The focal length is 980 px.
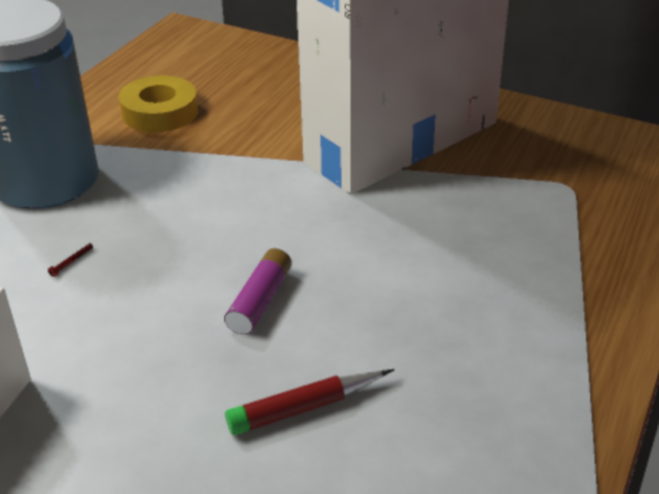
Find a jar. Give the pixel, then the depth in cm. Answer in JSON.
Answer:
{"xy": [25, 101], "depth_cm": 71.4}

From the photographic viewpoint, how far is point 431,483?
562 millimetres

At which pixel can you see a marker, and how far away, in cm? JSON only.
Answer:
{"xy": [297, 401], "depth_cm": 59.6}

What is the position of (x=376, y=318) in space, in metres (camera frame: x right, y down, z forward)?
(0.033, 0.049, 0.672)

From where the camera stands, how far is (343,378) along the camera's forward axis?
609mm

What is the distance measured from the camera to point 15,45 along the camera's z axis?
27.21 inches

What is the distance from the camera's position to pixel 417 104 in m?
0.784

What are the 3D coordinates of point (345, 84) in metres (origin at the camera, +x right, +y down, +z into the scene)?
(0.012, -0.121, 0.727)

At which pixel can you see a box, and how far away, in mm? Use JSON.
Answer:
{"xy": [401, 23], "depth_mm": 726}

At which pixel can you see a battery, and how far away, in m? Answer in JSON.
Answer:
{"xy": [257, 292], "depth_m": 0.666}

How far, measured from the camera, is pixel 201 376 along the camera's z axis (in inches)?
24.94

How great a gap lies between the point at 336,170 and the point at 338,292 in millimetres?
131

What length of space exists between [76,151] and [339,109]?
20.0cm

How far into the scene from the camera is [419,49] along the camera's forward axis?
75.4cm

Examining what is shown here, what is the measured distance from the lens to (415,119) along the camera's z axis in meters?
0.792

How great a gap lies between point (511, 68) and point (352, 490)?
1.981ft

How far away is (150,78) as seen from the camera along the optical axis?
0.902 metres
